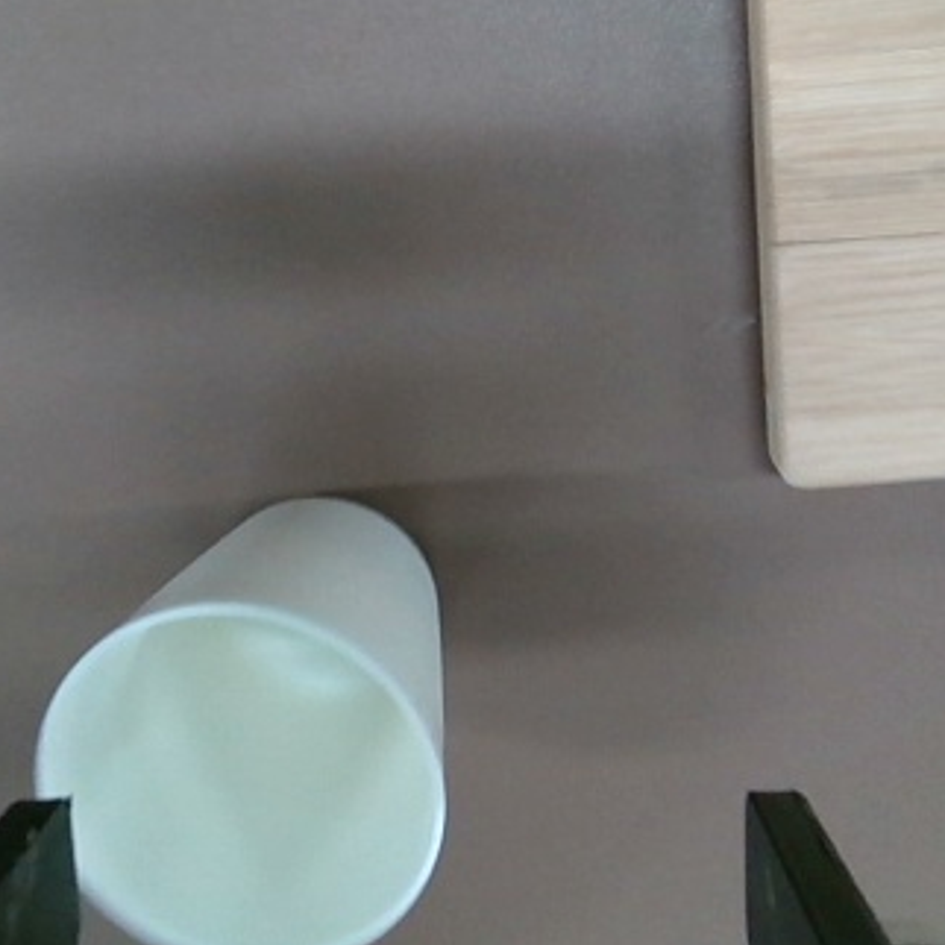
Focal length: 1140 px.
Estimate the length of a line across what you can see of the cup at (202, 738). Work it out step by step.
Real span ≈ 7.5 cm
Edges: (38, 743), (440, 732)
Span in pixels = √((440 − 38)² + (743 − 732)²) = 402 px
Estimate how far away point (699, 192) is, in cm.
25.1
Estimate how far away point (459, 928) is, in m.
0.307
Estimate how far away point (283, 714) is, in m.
0.272
